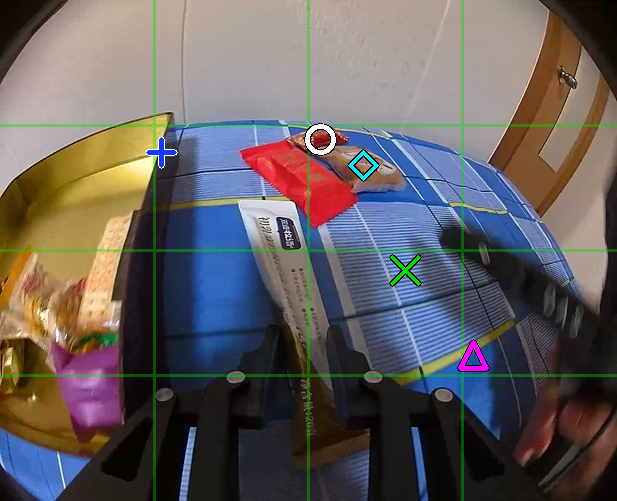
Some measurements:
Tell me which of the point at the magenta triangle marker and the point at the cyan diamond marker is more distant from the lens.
point at the cyan diamond marker
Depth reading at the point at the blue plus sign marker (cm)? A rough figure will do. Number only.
13
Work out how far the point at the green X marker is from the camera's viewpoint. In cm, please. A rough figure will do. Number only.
17
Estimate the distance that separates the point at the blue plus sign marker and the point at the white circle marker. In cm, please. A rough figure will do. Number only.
18
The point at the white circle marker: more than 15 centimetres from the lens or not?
Yep.
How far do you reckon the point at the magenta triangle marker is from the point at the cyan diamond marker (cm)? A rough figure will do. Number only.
18
